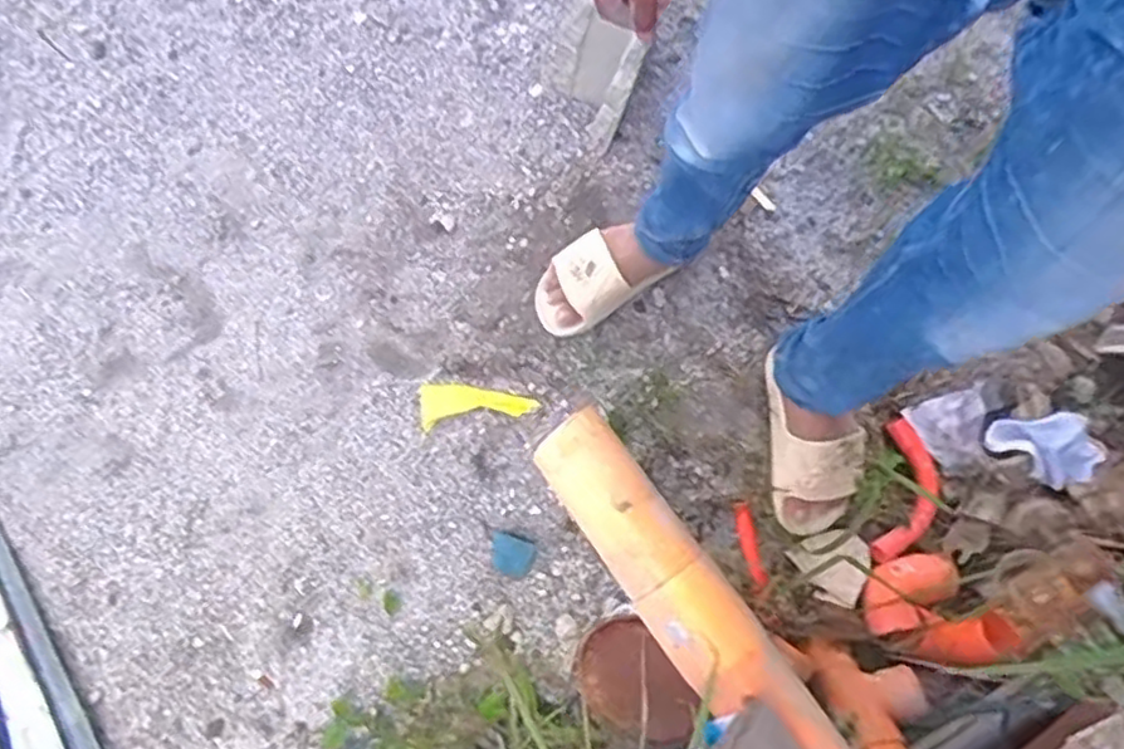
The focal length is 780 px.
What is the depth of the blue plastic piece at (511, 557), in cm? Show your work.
Edge pixels: (513, 533), (514, 579)
Real span ≈ 6.2 cm
Span in pixels = √((514 - 513)² + (579 - 533)²) = 46 px
Distance from the camera = focal length · real span / span in pixels = 780 · 6.2 / 46 = 105.1 cm
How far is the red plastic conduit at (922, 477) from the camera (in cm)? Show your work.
Edge pixels: (902, 416), (884, 563)
Real span ≈ 20.2 cm
Span in pixels = √((902 - 884)² + (563 - 416)²) = 148 px
Distance from the camera = focal length · real span / span in pixels = 780 · 20.2 / 148 = 106.5 cm
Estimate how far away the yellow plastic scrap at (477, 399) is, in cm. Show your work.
Edge pixels: (420, 421), (539, 402)
Real span ≈ 17.4 cm
Span in pixels = √((539 - 420)² + (421 - 402)²) = 121 px
Distance from the camera = focal length · real span / span in pixels = 780 · 17.4 / 121 = 112.2 cm
